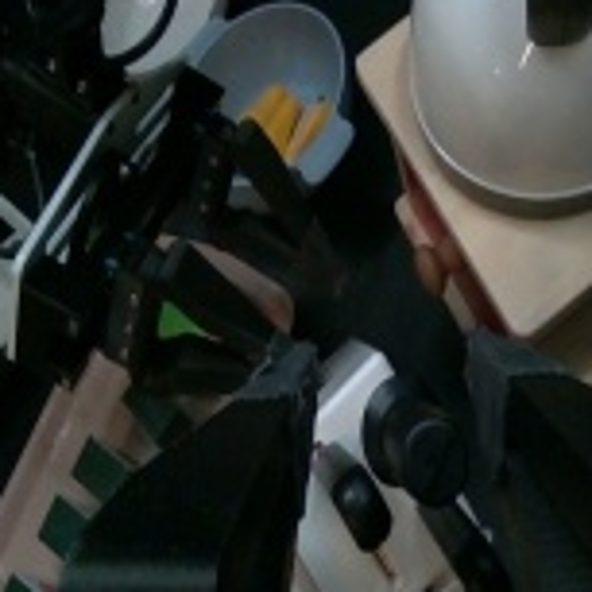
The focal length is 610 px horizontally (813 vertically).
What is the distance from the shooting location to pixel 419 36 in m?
0.252

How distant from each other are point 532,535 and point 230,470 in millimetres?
59

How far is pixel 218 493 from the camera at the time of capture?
8.7 cm

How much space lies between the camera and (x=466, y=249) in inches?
9.99

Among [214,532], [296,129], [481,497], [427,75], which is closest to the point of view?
[214,532]

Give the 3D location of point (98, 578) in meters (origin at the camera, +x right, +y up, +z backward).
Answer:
(-0.024, -0.025, -0.076)

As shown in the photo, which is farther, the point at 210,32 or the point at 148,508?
the point at 210,32

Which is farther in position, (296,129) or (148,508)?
(296,129)

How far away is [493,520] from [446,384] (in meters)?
0.064

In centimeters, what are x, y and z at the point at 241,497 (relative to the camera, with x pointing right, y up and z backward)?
(-0.7, -2.1, -8.6)

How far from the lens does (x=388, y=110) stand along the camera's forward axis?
0.968ft

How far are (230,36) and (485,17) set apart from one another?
0.869ft

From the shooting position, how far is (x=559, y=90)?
0.210 m

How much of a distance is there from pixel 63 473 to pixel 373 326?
214 mm

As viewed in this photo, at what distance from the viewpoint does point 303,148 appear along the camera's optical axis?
39.6 centimetres

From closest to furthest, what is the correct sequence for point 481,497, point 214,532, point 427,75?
point 214,532 < point 427,75 < point 481,497

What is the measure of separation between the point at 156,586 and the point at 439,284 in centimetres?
26.0

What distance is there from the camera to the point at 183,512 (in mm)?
83

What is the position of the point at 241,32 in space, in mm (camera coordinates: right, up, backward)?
(-39, 143, -447)

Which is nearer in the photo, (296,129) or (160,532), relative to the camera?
(160,532)

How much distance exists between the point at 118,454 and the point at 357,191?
0.200 m

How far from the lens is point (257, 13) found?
1.447 feet

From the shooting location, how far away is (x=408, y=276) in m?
0.385
